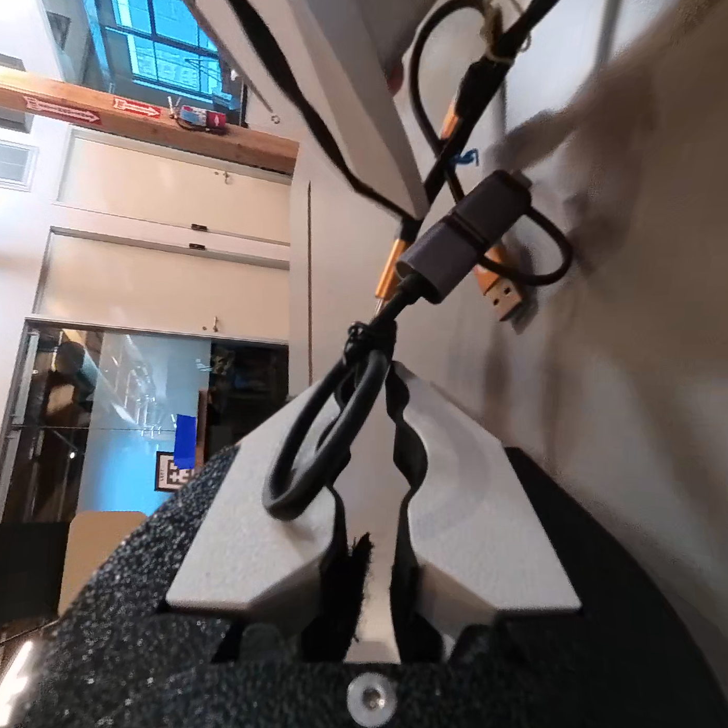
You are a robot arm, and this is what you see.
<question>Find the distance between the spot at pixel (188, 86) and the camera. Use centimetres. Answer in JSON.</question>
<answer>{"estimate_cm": 503}</answer>
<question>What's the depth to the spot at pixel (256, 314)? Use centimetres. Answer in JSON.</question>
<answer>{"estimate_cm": 445}</answer>
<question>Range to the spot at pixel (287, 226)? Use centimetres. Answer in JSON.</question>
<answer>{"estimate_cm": 499}</answer>
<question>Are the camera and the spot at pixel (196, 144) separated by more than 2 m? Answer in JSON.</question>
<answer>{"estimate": true}</answer>
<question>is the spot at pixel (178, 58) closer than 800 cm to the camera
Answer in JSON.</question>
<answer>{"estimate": true}</answer>
